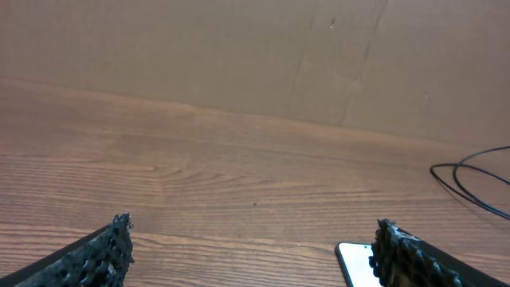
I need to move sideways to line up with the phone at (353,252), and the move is 12 cm to the right.
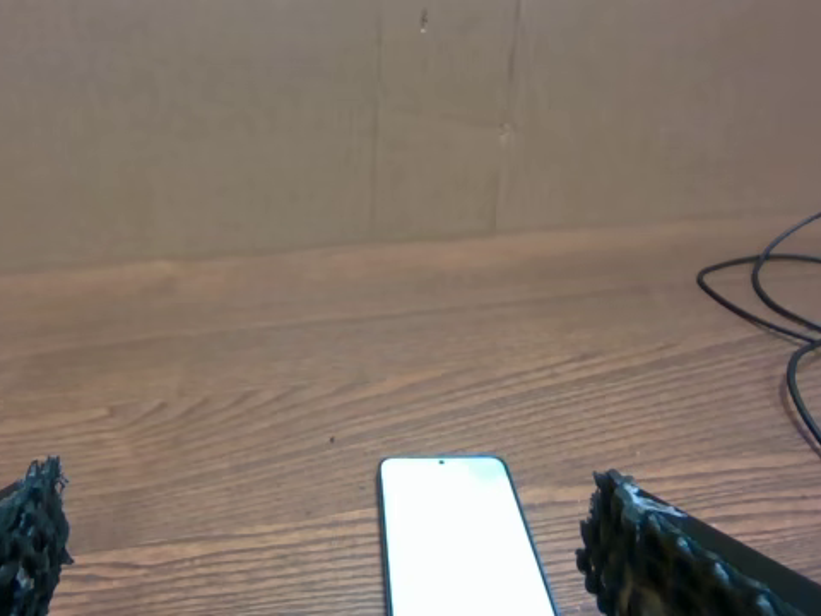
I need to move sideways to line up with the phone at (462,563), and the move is 6 cm to the right.
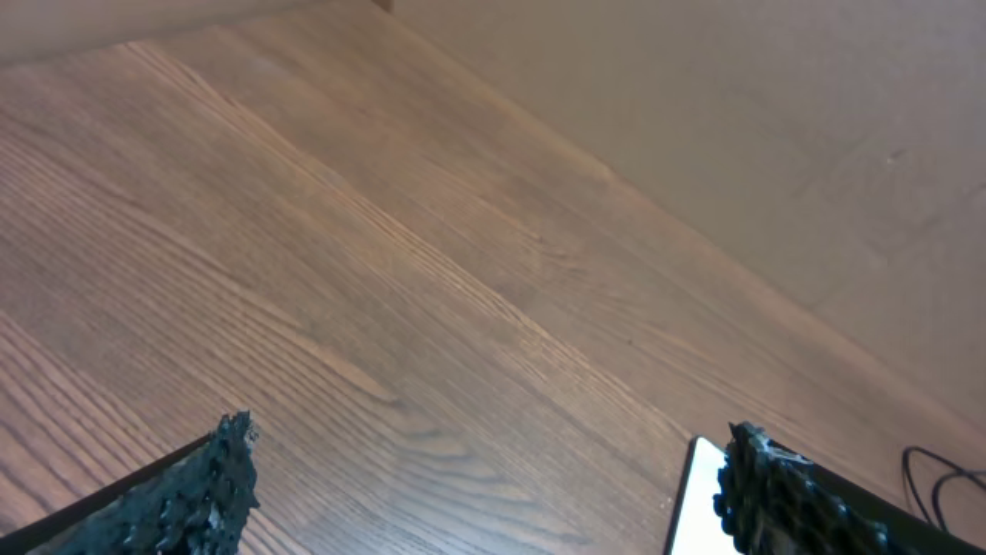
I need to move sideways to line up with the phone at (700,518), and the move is 18 cm to the right.
